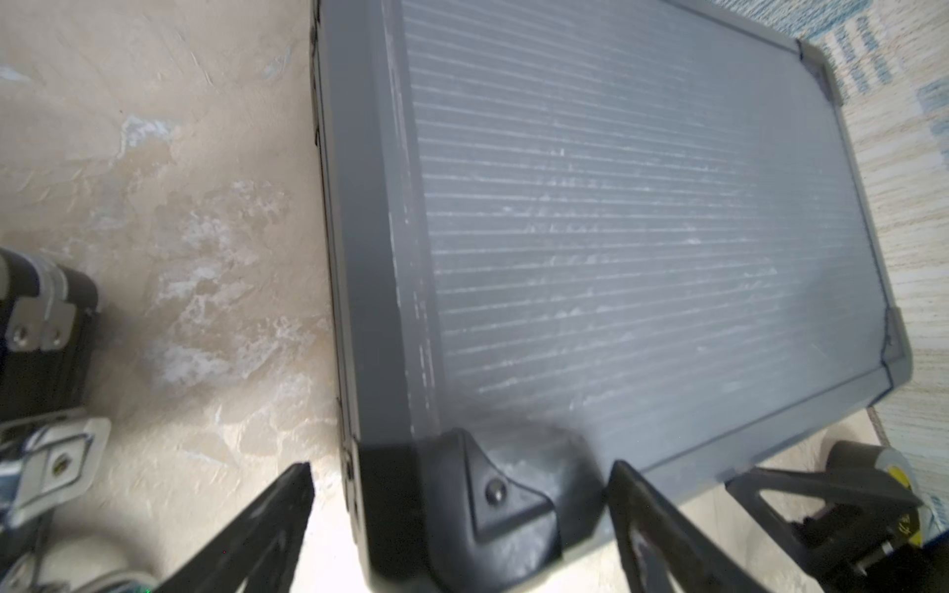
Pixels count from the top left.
### Euclidean distance, fingertips → the black corner cap near [494, 493] in centimetres? Reply in plain English.
The black corner cap near [494, 493] is 2.3 centimetres away.

